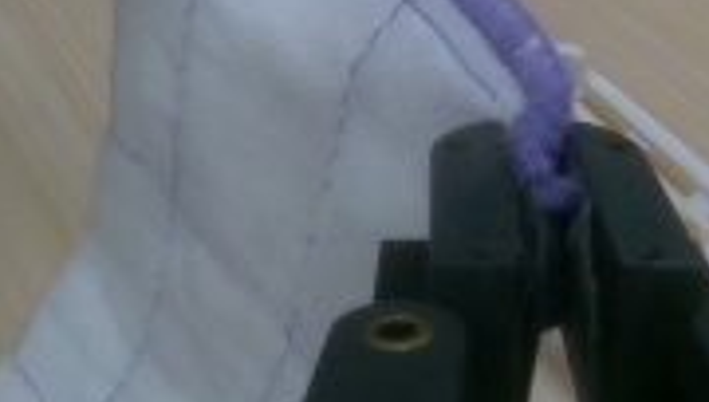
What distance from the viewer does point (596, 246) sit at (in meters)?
0.082

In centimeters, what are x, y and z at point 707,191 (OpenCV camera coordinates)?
(11.4, -0.3, 26.8)

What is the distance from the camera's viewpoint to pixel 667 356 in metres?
0.074

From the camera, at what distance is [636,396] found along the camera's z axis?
2.98 inches

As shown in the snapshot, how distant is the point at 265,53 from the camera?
0.158 meters

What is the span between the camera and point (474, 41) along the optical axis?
0.100 meters

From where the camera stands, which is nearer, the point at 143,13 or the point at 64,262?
the point at 143,13

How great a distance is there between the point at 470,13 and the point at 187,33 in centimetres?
8.4

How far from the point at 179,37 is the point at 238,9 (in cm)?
2.2

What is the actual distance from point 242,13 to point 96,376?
5.57 inches

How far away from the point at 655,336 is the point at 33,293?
255mm

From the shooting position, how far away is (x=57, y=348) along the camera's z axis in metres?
0.271

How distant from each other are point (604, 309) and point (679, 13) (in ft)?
0.935

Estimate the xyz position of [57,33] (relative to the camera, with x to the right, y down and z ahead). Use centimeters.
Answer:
(-12.0, -6.9, 35.9)

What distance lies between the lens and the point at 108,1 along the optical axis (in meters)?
0.365

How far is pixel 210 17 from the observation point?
6.45 inches

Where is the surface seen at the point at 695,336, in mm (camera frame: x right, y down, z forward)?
(27, 11, 66)

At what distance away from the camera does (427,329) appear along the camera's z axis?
0.069 meters
